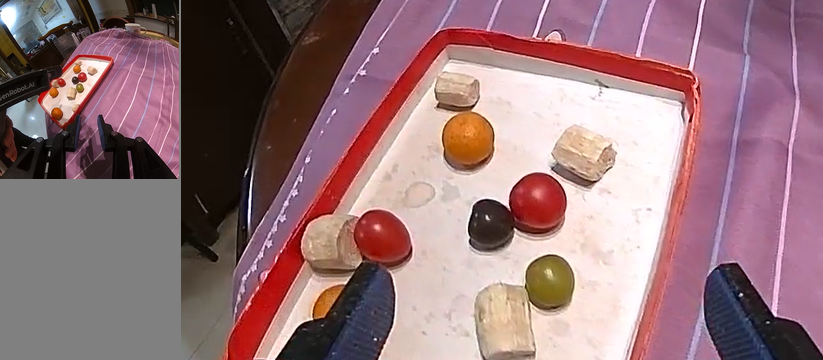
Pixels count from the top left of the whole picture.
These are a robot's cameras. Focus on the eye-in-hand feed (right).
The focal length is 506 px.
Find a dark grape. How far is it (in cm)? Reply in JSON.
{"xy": [490, 224], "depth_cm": 27.8}
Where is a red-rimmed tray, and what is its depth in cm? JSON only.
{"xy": [683, 158], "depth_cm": 29.6}
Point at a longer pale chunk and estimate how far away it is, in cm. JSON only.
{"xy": [504, 322], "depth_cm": 23.2}
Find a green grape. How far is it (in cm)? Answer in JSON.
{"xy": [549, 282], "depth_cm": 25.1}
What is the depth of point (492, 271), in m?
0.28
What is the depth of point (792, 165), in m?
0.31
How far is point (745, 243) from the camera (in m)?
0.28
